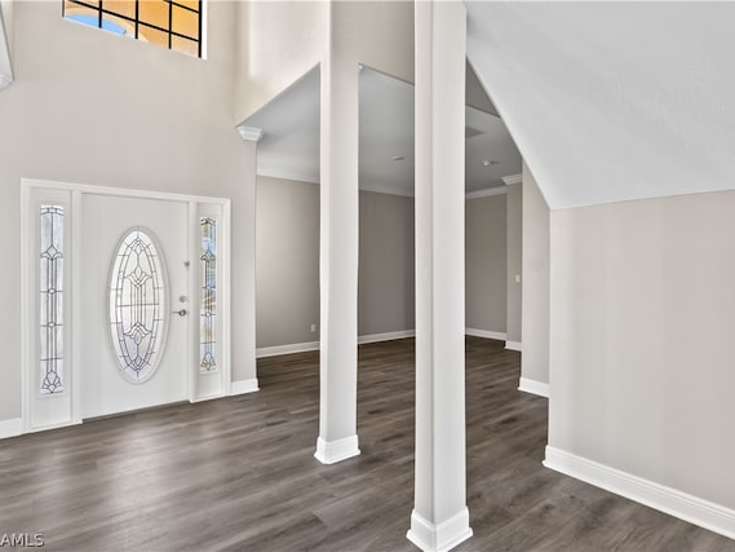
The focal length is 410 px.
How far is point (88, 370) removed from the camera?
3.60 metres

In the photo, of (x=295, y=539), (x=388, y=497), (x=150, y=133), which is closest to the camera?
(x=295, y=539)

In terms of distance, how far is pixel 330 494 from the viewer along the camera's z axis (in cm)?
241

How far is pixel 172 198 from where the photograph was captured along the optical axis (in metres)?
3.98

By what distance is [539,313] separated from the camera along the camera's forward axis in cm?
441

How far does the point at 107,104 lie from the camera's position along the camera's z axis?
12.0ft

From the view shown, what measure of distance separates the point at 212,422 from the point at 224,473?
3.26ft

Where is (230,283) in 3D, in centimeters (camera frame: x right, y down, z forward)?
(-143, 8, 432)

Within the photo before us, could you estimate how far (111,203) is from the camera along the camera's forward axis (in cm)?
371

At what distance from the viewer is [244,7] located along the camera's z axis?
13.9 ft

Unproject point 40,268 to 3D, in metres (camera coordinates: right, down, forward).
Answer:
(-2.67, -0.06, 3.38)

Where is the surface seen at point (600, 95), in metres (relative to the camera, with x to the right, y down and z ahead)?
(1.15, -0.89, 2.05)

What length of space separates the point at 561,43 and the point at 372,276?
19.3ft

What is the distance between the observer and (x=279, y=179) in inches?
252

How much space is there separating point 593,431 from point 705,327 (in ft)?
2.91

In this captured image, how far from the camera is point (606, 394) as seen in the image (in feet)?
8.25

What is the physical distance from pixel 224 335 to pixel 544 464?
3126 mm

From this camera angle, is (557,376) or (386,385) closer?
(557,376)

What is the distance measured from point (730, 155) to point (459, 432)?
1.81 m

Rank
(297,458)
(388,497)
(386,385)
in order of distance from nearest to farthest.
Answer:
(388,497) → (297,458) → (386,385)

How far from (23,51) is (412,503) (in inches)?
172

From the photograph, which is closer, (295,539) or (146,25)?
(295,539)

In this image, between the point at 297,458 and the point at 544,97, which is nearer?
the point at 544,97
